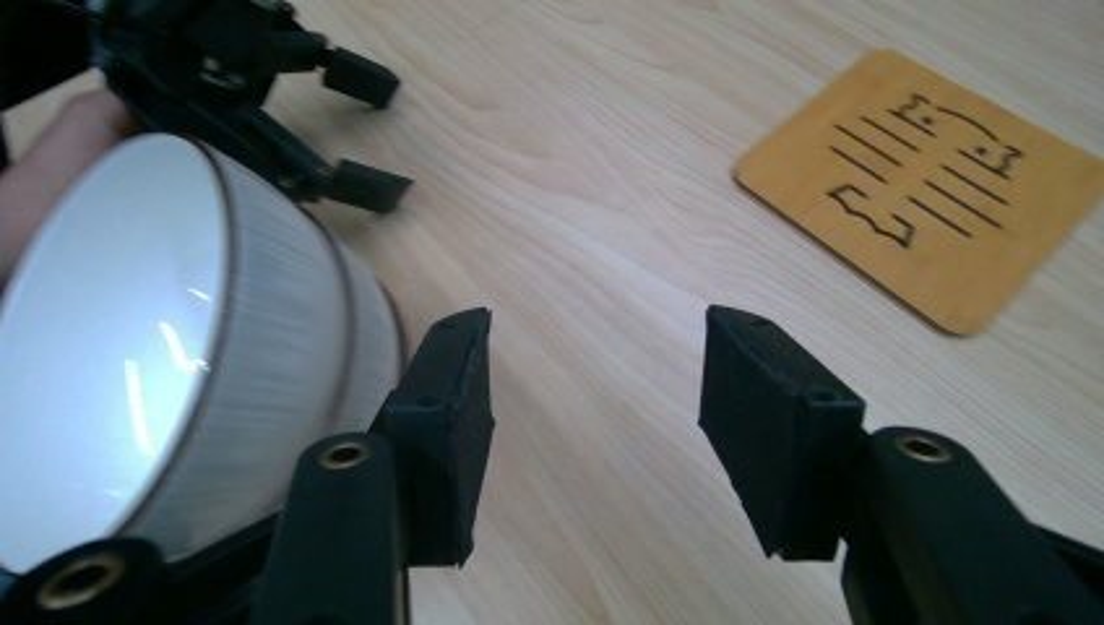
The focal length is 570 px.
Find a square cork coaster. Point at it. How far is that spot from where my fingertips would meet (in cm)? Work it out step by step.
Where the fingertips would meet: pixel (595, 345), depth ~ 11.2 cm
Square cork coaster: pixel (941, 191), depth ~ 29.2 cm
Ahead = object depth - fingertip depth = 29.2 - 11.2 = 18.0 cm
Right of the fingertips ~ 19.4 cm
Down from the fingertips ~ -6.9 cm
Straight-line distance = sqrt(ahead**2 + right**2 + down**2) = sqrt(18.0**2 + 19.4**2 + (-6.9)**2) = 27.3 cm
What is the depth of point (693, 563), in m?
0.221
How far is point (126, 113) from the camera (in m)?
0.259
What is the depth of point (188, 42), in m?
0.239
